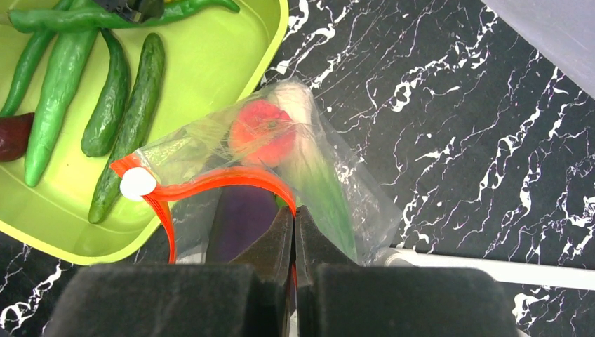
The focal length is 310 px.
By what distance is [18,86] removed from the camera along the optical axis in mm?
349

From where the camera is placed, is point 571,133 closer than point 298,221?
No

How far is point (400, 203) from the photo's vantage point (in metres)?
0.392

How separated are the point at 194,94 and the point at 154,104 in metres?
0.048

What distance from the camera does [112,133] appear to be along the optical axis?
0.343 m

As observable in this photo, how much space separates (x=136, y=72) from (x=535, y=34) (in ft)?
1.717

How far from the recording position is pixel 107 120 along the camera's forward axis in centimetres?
33.7

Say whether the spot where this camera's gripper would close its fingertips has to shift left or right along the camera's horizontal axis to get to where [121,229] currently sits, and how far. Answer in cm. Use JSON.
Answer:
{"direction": "left", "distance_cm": 19.5}

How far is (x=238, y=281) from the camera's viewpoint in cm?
3.4

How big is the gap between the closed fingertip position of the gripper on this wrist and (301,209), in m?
0.017

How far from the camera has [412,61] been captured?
40.2 cm

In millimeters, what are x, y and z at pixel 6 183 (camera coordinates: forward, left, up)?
(327, 317, -13)

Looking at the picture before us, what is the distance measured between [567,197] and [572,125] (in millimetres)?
100

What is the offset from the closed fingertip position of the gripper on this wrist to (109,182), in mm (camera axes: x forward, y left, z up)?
(189, 203, 5)

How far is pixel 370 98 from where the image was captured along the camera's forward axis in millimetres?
395

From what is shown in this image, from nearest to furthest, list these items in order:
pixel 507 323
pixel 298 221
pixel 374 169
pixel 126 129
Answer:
pixel 507 323
pixel 298 221
pixel 126 129
pixel 374 169

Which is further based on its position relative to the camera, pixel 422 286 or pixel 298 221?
pixel 298 221

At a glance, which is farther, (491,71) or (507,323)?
(491,71)

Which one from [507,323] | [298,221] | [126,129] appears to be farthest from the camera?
[126,129]

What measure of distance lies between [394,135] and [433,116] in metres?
0.059

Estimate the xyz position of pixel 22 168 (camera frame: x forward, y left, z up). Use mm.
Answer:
(344, 315, 3)

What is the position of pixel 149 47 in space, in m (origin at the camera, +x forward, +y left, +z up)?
(0.348, 0.171, 0.143)

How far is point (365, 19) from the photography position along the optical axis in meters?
0.399

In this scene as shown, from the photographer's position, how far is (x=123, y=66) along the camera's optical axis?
0.350 m

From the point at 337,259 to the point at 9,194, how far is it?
0.393m

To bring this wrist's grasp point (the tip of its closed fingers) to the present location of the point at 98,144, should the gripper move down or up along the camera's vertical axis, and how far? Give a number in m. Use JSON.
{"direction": "up", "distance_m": 0.047}

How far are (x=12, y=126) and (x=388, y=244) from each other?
453mm
